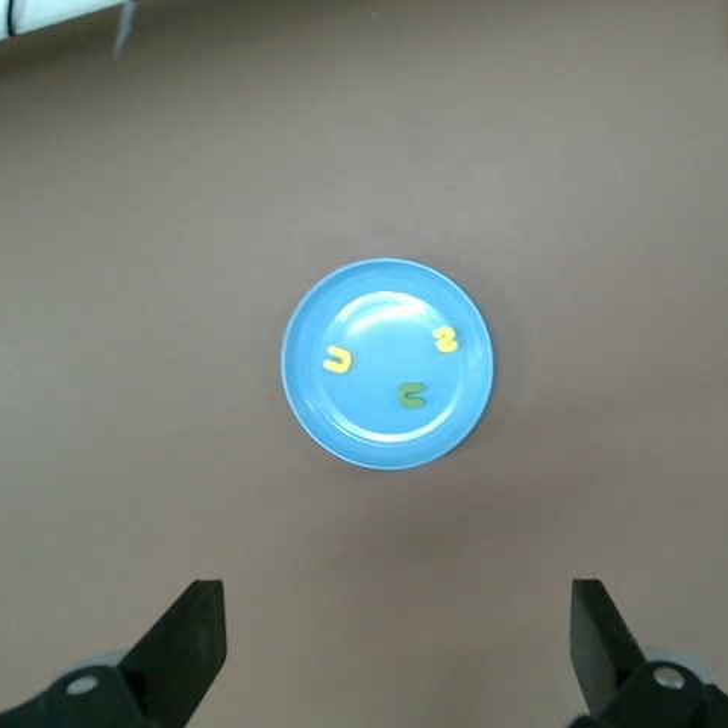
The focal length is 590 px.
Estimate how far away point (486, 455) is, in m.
0.577
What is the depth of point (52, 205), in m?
0.561
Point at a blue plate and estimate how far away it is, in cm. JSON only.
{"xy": [387, 352], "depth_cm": 56.5}
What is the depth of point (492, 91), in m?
0.547
